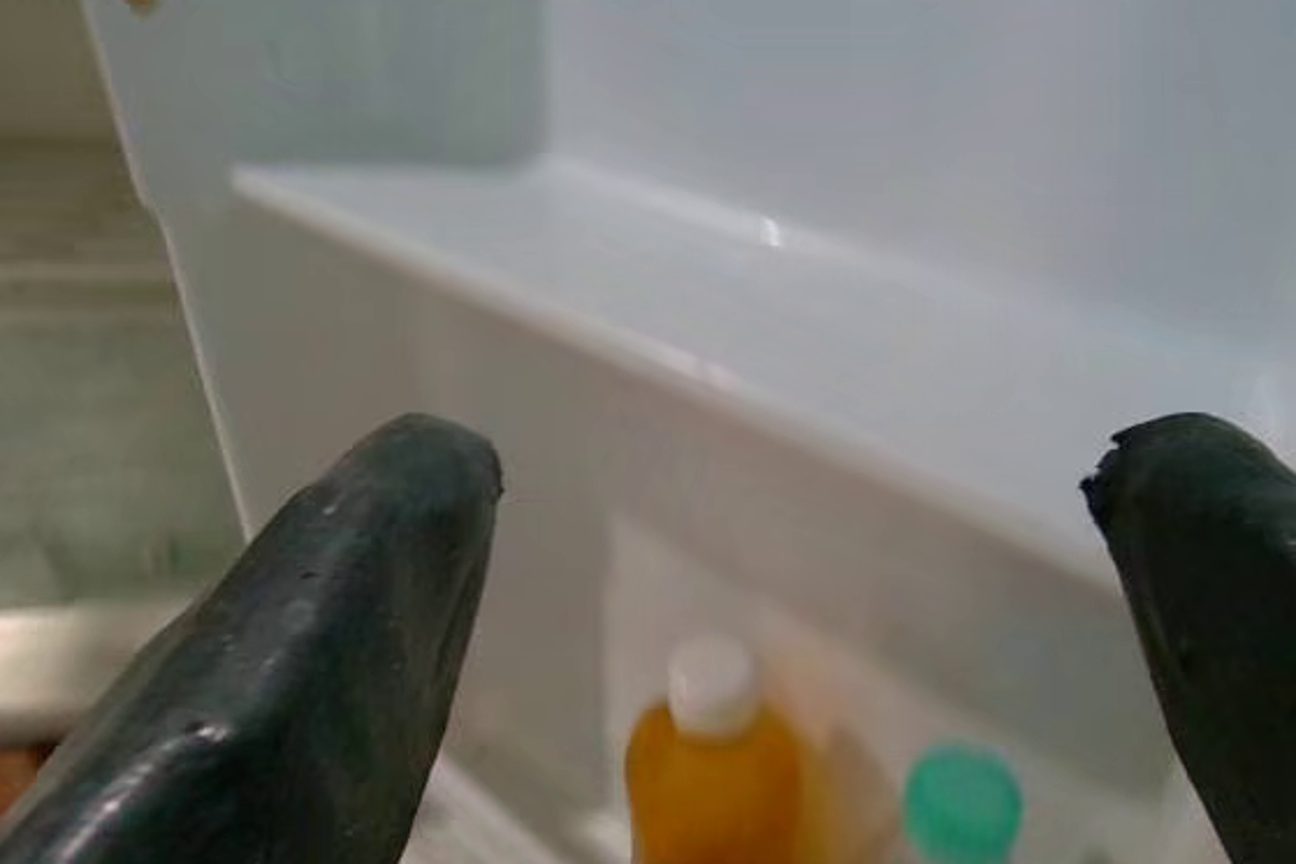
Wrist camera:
If the picture were reflected across its vertical centre line, is the green cap at x=960, y=807 then to the right or left of the orange juice bottle at x=712, y=772? Answer in JSON.
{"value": "left"}
To shift a zoomed-in viewing window from the green cap at x=960, y=807 over to the white cap at x=712, y=672, would the window move right or left? Answer in JSON.
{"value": "left"}
